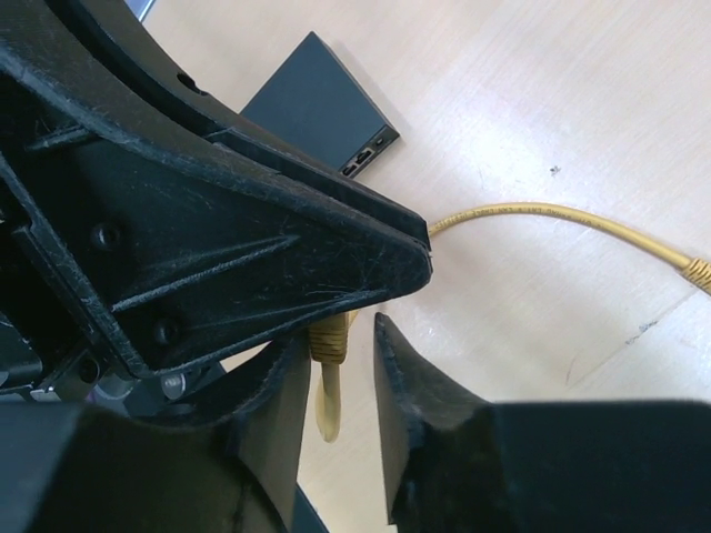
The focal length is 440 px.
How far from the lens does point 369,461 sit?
0.309 metres

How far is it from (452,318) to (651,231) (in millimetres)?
122

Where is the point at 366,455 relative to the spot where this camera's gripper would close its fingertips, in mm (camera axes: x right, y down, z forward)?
(11, 113, 161)

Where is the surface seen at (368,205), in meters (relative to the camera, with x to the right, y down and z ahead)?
(0.003, -0.017, 0.120)

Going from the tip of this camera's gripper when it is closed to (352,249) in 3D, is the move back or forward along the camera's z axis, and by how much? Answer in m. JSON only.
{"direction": "back", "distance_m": 0.039}

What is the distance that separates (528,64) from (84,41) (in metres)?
0.250

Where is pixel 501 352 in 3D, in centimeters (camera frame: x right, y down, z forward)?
(8.9, 5.1, 27.1)

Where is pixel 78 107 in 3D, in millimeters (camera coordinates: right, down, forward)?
(-53, -31, 83)

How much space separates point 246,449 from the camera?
0.064 m

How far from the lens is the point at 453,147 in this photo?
28.9cm

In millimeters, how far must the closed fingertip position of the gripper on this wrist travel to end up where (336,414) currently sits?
30

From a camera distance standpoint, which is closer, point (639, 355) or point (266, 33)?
point (639, 355)

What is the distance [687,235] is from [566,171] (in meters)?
0.071

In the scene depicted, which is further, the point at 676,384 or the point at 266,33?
the point at 266,33

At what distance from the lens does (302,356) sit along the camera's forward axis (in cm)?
12.4

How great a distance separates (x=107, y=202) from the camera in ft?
0.329

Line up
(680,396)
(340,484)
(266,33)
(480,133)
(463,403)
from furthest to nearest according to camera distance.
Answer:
(266,33)
(340,484)
(480,133)
(680,396)
(463,403)

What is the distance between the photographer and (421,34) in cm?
30.1

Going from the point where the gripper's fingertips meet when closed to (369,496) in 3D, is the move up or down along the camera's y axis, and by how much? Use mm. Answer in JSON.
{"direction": "down", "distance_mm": 141}

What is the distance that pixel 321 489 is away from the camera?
0.325 m

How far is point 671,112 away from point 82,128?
0.275 metres

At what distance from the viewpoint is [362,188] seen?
0.123 metres

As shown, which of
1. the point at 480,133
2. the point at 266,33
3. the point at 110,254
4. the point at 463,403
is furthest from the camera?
the point at 266,33

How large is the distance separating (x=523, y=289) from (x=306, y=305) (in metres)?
0.188

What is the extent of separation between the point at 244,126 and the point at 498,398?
226 millimetres

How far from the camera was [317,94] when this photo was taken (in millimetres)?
305
